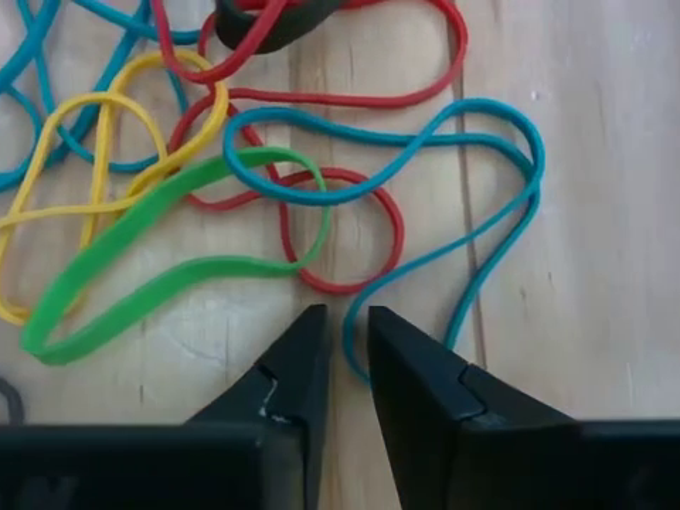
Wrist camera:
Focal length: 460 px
Looking at this photo, what's the depth of the bench at (628, 214)? A rough figure will do.

0.12m.

camera to the surface at (223, 220) distance pls
A rough figure will do.

0.12m.

The surface at (517, 326) or the surface at (271, 410): which one is farther away from the camera?

The surface at (517, 326).

how far away is the surface at (221, 254) from the camera in this shot
A rough figure will do.

0.12m.

Find the distance between the surface at (587, 82) and the camera. A rough figure will do.

0.12m.

Would you say the surface at (424, 240) sits under 0.08m away from the camera? Write 1 for yes and 0 for no.

0

Find the depth of the surface at (191, 75). A rough figure will do.

0.11m.

What distance is there between the surface at (517, 326) and the surface at (223, 220)? A rough figure will do.

0.08m.

